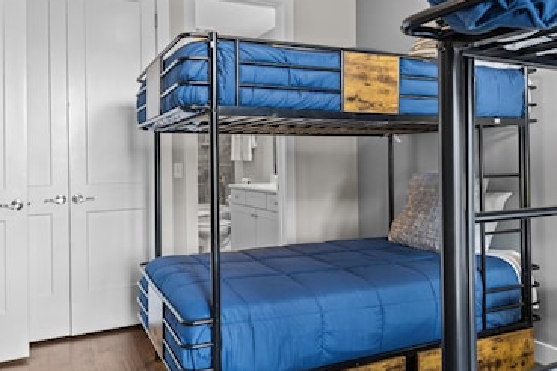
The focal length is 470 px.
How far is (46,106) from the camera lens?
2.90m

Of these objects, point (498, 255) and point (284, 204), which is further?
point (284, 204)

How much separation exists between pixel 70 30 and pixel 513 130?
2859 millimetres

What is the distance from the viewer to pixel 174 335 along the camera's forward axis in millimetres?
1883

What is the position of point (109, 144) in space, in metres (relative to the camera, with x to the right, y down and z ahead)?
(-1.17, -0.29, 3.12)

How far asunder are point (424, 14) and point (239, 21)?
4565 millimetres

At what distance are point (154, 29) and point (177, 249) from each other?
160 centimetres

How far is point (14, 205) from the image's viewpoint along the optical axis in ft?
8.52

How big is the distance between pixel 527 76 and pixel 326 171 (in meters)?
1.73

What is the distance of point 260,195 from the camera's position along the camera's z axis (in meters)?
4.40

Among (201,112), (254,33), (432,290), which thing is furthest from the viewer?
(254,33)

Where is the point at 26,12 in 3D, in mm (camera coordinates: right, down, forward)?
(-1603, -1097, 2761)

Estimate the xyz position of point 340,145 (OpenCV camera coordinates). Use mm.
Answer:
(517, -353, 4097)

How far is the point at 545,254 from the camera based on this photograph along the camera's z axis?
279cm

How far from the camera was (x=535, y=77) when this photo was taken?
9.24ft

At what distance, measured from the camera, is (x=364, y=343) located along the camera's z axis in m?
2.05

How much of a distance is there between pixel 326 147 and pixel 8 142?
2447 millimetres

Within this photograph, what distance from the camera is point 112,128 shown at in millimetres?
3127

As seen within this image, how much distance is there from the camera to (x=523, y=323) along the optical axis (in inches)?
100

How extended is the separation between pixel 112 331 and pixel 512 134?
285 centimetres

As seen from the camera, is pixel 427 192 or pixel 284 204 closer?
pixel 427 192

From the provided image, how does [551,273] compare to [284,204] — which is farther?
[284,204]

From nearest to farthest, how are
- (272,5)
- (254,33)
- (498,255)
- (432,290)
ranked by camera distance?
(432,290), (498,255), (272,5), (254,33)
